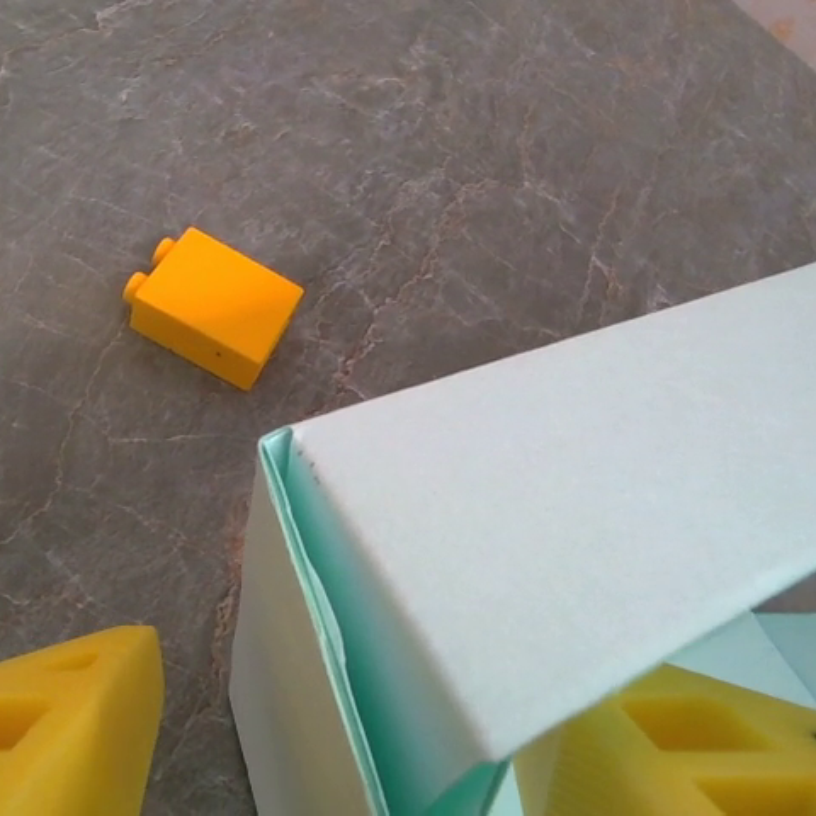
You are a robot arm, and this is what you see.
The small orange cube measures 1.6 inches across.
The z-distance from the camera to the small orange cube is 7.2 inches.
